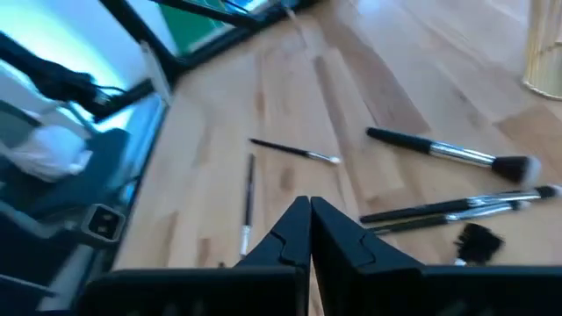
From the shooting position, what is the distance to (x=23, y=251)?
1.235 metres

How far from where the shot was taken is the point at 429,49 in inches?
13.33

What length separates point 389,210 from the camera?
9.34 inches

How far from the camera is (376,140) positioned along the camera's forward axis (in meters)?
0.290

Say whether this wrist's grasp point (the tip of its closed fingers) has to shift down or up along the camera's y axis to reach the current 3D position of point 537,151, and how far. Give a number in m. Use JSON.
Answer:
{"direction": "up", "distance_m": 0.024}

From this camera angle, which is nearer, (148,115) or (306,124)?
(306,124)

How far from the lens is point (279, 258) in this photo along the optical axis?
0.061 metres

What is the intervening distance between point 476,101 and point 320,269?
25.8 cm

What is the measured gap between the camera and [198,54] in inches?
26.21

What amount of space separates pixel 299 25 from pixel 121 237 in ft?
1.563

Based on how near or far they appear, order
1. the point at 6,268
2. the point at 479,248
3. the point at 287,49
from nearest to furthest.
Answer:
the point at 479,248
the point at 287,49
the point at 6,268

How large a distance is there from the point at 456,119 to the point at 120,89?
0.778 m

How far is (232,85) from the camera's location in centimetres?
52.5

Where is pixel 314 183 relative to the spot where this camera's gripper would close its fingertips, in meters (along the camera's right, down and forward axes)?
(0.018, 0.007, 0.184)

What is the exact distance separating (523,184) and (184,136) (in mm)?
450

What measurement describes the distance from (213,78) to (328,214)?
1.819ft

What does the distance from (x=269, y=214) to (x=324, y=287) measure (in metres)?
0.215

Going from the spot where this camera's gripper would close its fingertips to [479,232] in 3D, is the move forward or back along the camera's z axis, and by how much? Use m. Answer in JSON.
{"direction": "forward", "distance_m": 0.086}

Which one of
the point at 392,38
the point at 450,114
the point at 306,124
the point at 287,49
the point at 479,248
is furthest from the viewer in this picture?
the point at 287,49

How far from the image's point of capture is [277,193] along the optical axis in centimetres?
30.8

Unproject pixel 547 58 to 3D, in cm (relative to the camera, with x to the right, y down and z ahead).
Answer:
(20.1, -7.7, 21.8)

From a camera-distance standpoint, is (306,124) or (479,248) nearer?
(479,248)

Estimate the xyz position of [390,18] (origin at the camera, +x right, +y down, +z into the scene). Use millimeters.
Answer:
(154, -208, 422)

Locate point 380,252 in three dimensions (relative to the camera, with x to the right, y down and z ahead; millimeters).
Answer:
(21, 21, 64)

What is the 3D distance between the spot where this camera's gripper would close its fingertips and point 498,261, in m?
0.153

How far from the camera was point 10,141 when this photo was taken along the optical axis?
1.376 meters

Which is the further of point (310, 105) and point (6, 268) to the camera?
point (6, 268)
